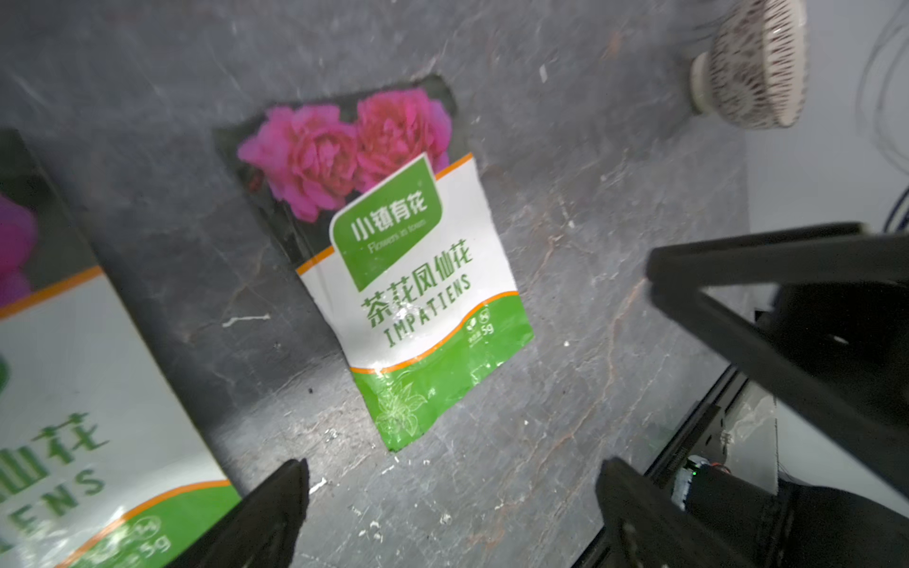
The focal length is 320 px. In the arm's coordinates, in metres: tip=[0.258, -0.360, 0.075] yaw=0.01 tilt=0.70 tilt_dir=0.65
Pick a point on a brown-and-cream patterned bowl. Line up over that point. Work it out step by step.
Brown-and-cream patterned bowl: at (749, 77)
Going straight down, the gripper lands at: (374, 394)
Offset right in the image ≈ 0.284 m
Offset up in the image ≈ 0.190 m
Image right, in the arm's axes = (cos(yaw), sin(yaw)) = (cos(0.01), sin(0.01)) = (1.000, 0.010)
Image up, in the arm's axes = (-sin(yaw), cos(yaw)) = (-0.010, 1.000)
Move = offset right × image right + offset up × image up = 0.284 × (1.000, 0.010) + 0.190 × (-0.010, 1.000) = (0.282, 0.193) m
Goal = tip + move = (0.258, -0.360) + (0.282, 0.193) = (0.540, -0.167) m
Length of the move = √(0.282² + 0.193²) = 0.342 m
Lined up already (within 0.02 m)? 0.342 ≥ 0.02, so no
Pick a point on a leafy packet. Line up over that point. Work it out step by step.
Leafy packet: at (358, 172)
Going straight down, the gripper lands at: (374, 394)
Offset right in the image ≈ -0.006 m
Offset up in the image ≈ 0.093 m
Image right, in the arm's axes = (cos(yaw), sin(yaw)) = (cos(0.01), sin(0.01)) = (1.000, 0.010)
Image up, in the arm's axes = (-sin(yaw), cos(yaw)) = (-0.010, 1.000)
Move = offset right × image right + offset up × image up = -0.006 × (1.000, 0.010) + 0.093 × (-0.010, 1.000) = (-0.007, 0.093) m
Goal = tip + move = (0.258, -0.360) + (-0.007, 0.093) = (0.251, -0.267) m
Length of the move = √((-0.007)² + 0.093²) = 0.093 m
Lined up already (within 0.02 m)? 0.093 ≥ 0.02, so no
